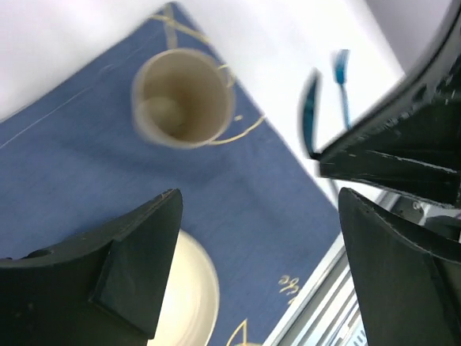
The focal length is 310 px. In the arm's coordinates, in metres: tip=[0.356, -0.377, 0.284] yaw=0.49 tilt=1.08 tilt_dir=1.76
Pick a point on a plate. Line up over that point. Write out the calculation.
Plate: pixel (188, 313)
Spot straight below the gripper: (158, 198)
Offset right in the picture ≈ 0.041 m
Offset up in the picture ≈ -0.142 m
Picture right, in the arm's axes = (cos(yaw), sin(yaw)) = (cos(0.49), sin(0.49)) = (0.882, 0.471)
Picture up, in the arm's axes = (-sin(yaw), cos(yaw)) = (-0.471, 0.882)
Move = offset right × picture right + offset up × picture up = 0.041 × (0.882, 0.471) + (-0.142) × (-0.471, 0.882) = (0.103, -0.106) m
Target = tip + move = (0.356, -0.377) + (0.103, -0.106) = (0.459, -0.483) m
Length of the move = √(0.103² + (-0.106)²) = 0.148 m
Lined up to begin with (within 0.02 m)? 0.148 ≥ 0.02, so no
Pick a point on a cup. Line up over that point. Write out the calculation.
Cup: pixel (183, 102)
Spot straight below the gripper: (158, 198)
Offset right in the picture ≈ 0.020 m
Offset up in the picture ≈ 0.115 m
Picture right, in the arm's axes = (cos(yaw), sin(yaw)) = (cos(0.49), sin(0.49)) = (0.882, 0.471)
Picture up, in the arm's axes = (-sin(yaw), cos(yaw)) = (-0.471, 0.882)
Move = offset right × picture right + offset up × picture up = 0.020 × (0.882, 0.471) + 0.115 × (-0.471, 0.882) = (-0.037, 0.111) m
Target = tip + move = (0.356, -0.377) + (-0.037, 0.111) = (0.319, -0.266) m
Length of the move = √((-0.037)² + 0.111²) = 0.117 m
Lined up to begin with (within 0.02 m)? 0.117 ≥ 0.02, so no
